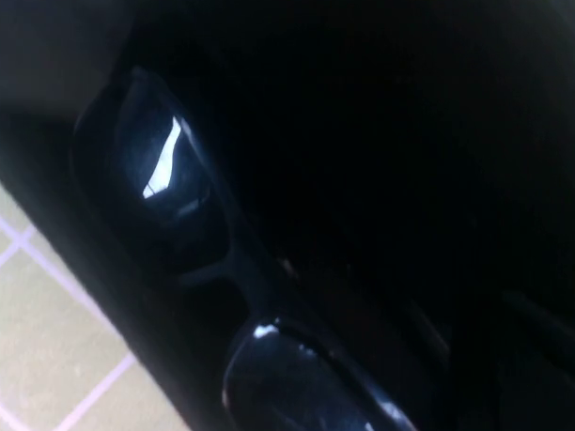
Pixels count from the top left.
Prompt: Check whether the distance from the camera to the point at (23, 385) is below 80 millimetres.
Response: No.

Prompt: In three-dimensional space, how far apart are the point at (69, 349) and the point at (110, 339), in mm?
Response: 12 millimetres.

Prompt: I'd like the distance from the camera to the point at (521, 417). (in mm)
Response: 71 millimetres.

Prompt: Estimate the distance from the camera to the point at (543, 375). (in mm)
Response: 82 millimetres.

